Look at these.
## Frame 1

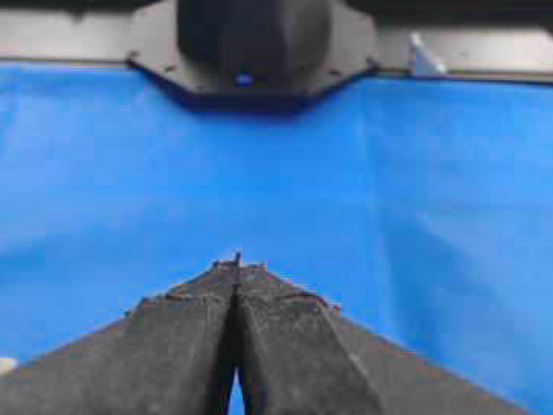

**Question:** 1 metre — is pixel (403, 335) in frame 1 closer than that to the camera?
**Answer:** yep

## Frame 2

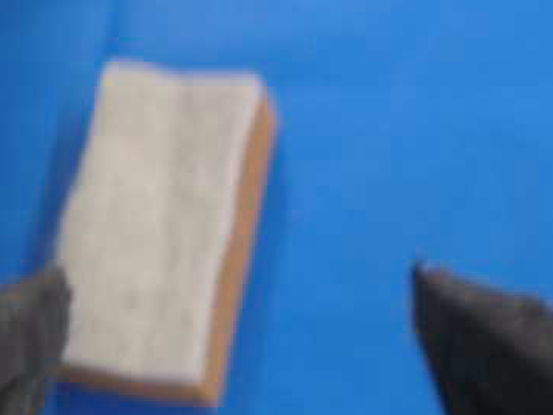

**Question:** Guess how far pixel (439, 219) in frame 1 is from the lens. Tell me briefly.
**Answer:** The camera depth at pixel (439, 219) in frame 1 is 0.629 metres.

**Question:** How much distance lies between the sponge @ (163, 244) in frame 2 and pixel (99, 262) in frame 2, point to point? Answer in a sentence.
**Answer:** In the real scene, the sponge @ (163, 244) in frame 2 and pixel (99, 262) in frame 2 are separated by 0.019 metres, point to point.

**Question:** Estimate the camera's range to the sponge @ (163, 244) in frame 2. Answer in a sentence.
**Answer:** From the lens, the sponge @ (163, 244) in frame 2 is about 0.286 metres away.

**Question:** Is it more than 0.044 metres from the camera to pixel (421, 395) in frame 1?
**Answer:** yep

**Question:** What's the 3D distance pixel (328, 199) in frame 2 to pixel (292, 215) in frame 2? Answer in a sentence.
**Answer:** As the crow flies, pixel (328, 199) in frame 2 to pixel (292, 215) in frame 2 is 0.013 metres.

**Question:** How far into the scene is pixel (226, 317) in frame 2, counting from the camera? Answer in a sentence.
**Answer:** Seen from the camera, pixel (226, 317) in frame 2 lies at a depth of 0.295 metres.

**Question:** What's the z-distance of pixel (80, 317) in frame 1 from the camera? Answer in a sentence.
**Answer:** Pixel (80, 317) in frame 1 lies at roughly 0.541 metres from the camera.

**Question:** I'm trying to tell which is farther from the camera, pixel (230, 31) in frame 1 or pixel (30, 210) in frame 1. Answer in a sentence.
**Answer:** Seen from the camera, of pixel (230, 31) in frame 1 and pixel (30, 210) in frame 1 the further one is pixel (230, 31) in frame 1.

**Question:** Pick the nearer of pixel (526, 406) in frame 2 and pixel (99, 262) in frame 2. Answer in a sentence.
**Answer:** Between pixel (526, 406) in frame 2 and pixel (99, 262) in frame 2, the one that comes first in depth is pixel (526, 406) in frame 2.

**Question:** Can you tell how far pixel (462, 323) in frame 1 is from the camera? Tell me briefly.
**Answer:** The depth of pixel (462, 323) in frame 1 is 0.551 metres.

